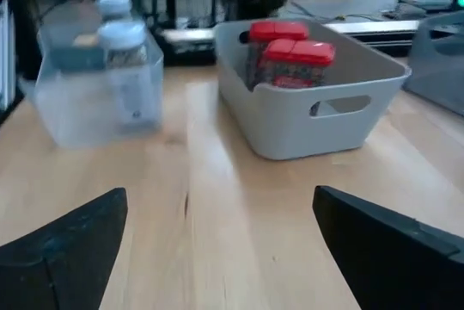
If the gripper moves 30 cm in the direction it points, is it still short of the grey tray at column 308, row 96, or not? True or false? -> False.
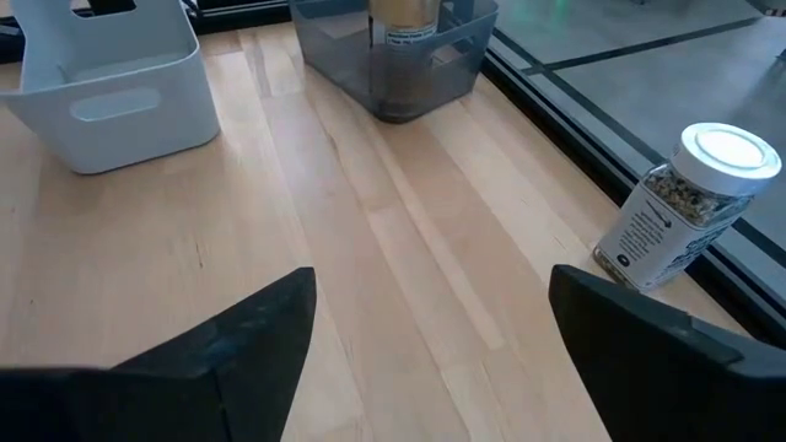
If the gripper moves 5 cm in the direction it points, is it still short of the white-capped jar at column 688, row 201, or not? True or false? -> True.
